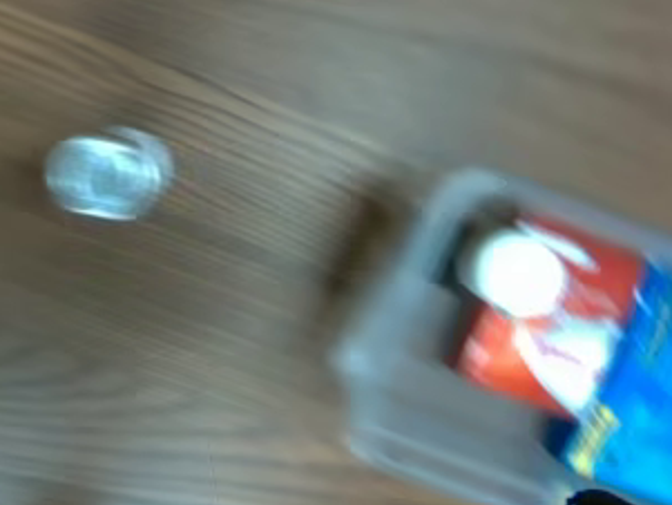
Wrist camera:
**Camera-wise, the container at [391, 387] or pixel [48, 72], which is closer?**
That would be pixel [48, 72].

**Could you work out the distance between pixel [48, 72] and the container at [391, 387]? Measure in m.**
They're about 0.250 m apart.

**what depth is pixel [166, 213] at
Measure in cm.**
37.3 cm.

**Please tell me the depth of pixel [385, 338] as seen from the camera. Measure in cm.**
40.9 cm, roughly.

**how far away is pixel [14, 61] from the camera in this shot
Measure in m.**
About 0.345 m from the camera.

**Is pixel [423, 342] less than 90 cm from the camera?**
Yes

